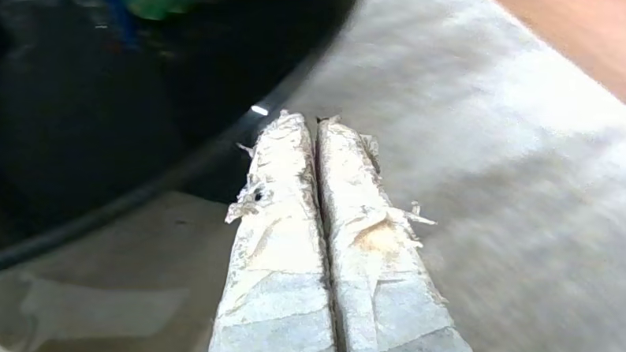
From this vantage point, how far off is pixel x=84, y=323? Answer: 73.4 centimetres
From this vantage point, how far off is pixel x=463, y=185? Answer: 87.1 centimetres
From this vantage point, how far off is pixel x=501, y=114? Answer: 96.5 centimetres
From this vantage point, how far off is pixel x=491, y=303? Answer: 74.9 centimetres
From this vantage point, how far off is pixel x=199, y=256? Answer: 79.9 centimetres
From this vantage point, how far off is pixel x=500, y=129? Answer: 94.4 centimetres
